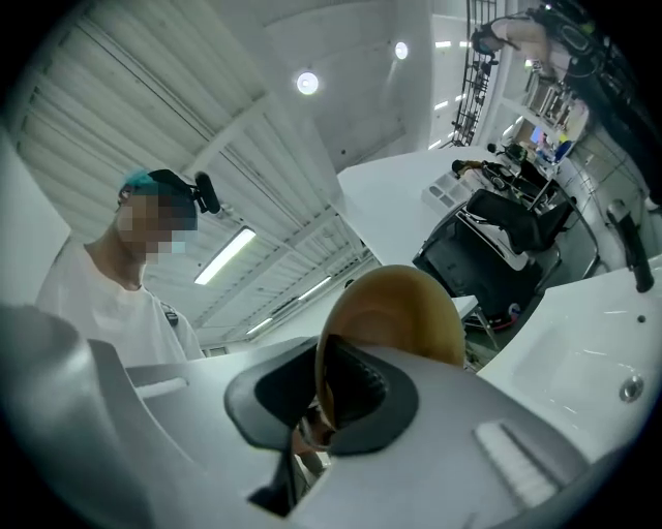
Need to know if pixel (294, 224) is further from the camera than the bowl at (398, 309). (yes/no)
Yes
Depth of pixel (221, 148) from the viewer?
Depth: 1.1 meters.
Find the distance between pixel (228, 335) and the bowl at (398, 309).
About 6.0 meters apart.
Compute the depth of pixel (228, 335) in camera coordinates.
I'd estimate 4.4 meters.
Give me the range from the camera to pixel (444, 208).
It's about 2.2 meters away.
Give me the depth of pixel (312, 280).
It's 4.6 meters away.
Give me the depth of pixel (307, 143).
Estimated at 1.4 meters.
